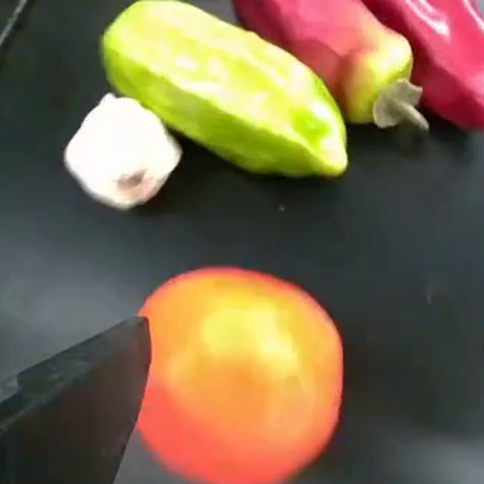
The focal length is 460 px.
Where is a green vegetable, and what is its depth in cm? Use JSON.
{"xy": [225, 87], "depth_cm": 17.7}
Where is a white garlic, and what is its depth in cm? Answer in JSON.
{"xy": [123, 150], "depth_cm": 18.7}
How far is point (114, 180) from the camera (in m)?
0.19
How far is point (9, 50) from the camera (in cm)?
25.8
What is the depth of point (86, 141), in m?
0.19
